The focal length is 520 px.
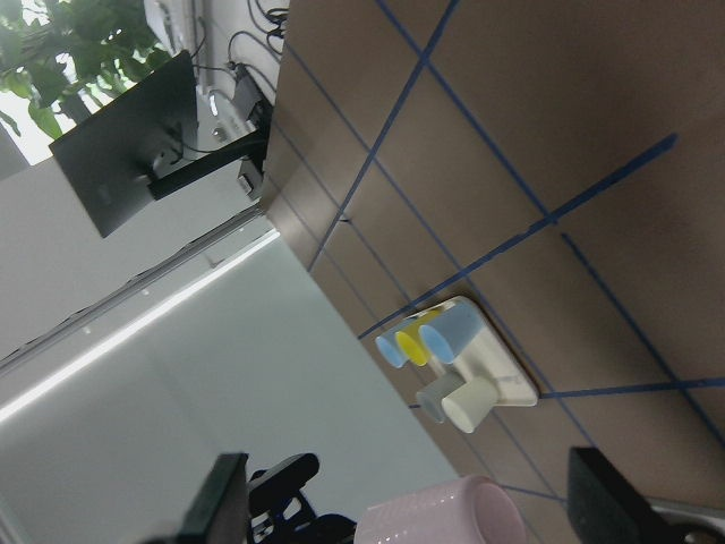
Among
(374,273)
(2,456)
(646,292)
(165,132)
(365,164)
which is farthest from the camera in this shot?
(2,456)

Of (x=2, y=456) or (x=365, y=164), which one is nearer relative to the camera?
(x=365, y=164)

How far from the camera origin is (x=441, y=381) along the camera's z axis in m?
1.066

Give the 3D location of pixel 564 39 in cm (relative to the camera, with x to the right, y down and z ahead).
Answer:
(17.2, -20.2, 46.0)

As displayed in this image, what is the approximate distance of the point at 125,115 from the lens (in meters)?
1.074

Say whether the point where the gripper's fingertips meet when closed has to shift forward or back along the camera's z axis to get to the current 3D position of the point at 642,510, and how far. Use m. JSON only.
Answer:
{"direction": "back", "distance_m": 0.047}

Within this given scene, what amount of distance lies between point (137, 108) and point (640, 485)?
1148 millimetres

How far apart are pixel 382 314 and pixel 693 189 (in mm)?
837

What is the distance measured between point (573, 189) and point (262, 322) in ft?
6.496

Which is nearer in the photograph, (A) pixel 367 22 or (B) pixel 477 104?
(B) pixel 477 104

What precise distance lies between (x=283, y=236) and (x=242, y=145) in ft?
0.953

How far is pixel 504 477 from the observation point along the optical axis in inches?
47.56

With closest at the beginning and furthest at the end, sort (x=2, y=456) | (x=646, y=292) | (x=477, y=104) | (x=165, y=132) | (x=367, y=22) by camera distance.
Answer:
(x=646, y=292)
(x=477, y=104)
(x=367, y=22)
(x=165, y=132)
(x=2, y=456)

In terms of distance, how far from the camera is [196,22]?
1.454 metres

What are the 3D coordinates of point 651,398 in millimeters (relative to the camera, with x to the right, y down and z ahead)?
(350, 161, 647)

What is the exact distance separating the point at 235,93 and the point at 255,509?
1.246m

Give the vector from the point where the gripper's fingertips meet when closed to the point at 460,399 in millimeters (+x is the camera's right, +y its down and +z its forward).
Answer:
(155, 178, 792)

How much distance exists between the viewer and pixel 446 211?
30.04 inches

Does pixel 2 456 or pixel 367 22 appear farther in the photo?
pixel 2 456

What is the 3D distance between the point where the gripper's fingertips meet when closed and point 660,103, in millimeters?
400

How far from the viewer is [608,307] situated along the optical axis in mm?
614

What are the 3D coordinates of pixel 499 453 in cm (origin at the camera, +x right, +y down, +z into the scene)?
(28.6, 40.9, 115.5)

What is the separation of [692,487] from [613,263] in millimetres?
354

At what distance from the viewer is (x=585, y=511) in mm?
135

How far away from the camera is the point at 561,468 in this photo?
3.145 ft

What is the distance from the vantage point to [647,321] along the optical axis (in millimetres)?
577

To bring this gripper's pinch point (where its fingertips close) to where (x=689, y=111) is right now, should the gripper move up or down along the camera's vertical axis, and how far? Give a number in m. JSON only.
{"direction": "up", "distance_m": 0.184}
